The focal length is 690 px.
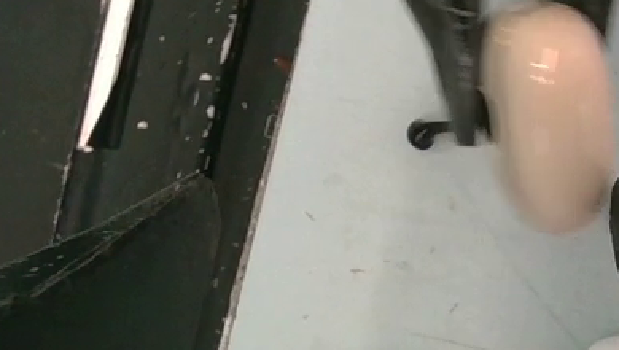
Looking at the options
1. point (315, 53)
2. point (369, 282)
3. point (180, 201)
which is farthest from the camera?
point (369, 282)

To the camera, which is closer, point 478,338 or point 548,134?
point 548,134

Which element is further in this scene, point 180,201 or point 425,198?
point 425,198

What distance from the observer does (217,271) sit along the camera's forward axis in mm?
379

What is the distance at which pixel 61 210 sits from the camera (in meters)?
0.360

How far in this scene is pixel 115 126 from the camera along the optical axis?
353 mm

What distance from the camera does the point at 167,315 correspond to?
126mm

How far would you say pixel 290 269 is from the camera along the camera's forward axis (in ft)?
1.223

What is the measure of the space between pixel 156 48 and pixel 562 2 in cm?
23.7

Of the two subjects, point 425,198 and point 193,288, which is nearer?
point 193,288

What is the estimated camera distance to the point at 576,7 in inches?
5.73

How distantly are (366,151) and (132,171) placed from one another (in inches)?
4.60

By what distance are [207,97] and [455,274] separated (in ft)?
0.532

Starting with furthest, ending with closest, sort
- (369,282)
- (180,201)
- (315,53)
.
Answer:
(369,282)
(315,53)
(180,201)

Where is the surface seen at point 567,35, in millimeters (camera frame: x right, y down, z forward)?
(54, -29, 136)

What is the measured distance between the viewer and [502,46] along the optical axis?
141 mm

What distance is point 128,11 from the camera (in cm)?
34.1

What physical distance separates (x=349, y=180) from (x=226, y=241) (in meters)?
0.071

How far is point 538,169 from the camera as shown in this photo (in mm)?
141

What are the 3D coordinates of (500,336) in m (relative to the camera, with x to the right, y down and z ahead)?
(0.107, 0.091, 0.383)

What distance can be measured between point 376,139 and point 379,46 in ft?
0.159

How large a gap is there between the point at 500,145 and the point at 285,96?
0.717 feet

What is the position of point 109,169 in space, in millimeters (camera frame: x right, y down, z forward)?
(-97, -4, 357)
